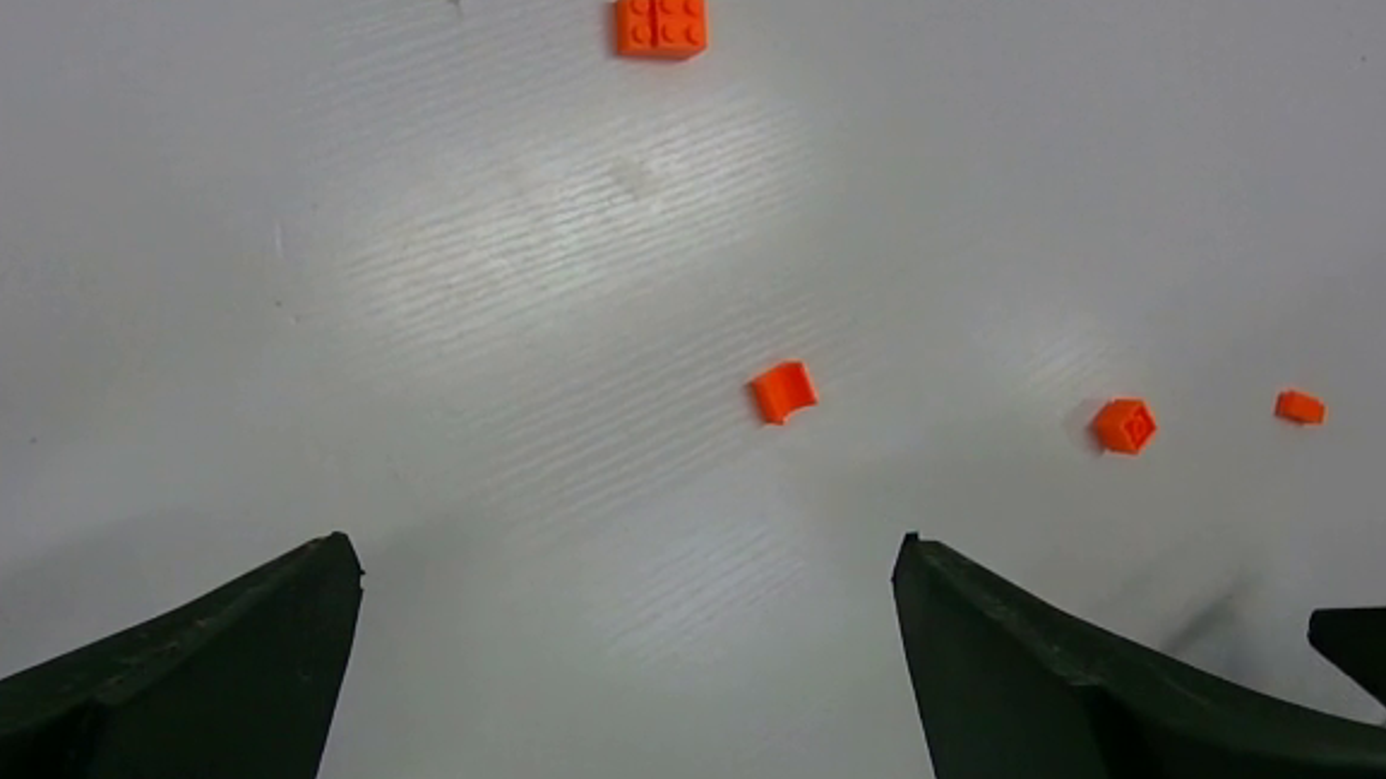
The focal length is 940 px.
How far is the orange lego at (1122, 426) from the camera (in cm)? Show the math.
Actual span: about 2.5 cm
Edge pixels: (1094, 426), (1156, 426)
Apparent span = 1156 - 1094 = 62 px
Depth = focal length * actual span / apparent span = 940 * 2.5 / 62 = 37.9 cm
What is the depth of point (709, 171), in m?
0.296
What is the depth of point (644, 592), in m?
0.299
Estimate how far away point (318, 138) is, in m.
0.247
